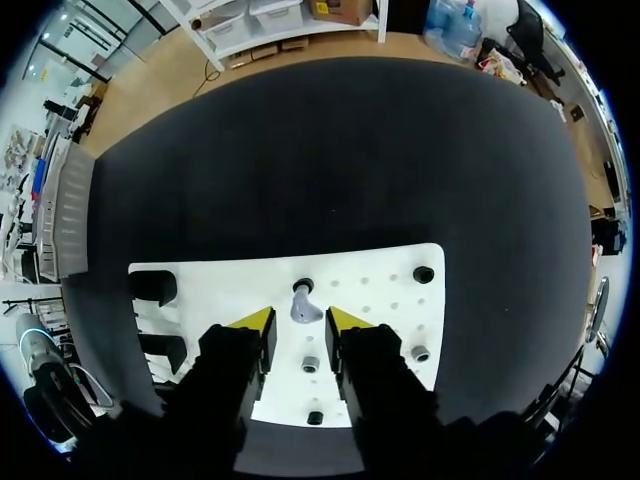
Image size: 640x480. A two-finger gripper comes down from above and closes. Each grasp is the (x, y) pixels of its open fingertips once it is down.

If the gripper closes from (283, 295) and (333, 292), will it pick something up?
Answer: Yes

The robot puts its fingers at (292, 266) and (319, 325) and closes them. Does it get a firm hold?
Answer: Yes

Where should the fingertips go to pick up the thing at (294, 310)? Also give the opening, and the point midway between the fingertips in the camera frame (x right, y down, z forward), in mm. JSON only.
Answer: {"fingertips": [[283, 308], [331, 282]], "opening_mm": 36, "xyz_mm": [0, 40, 129]}

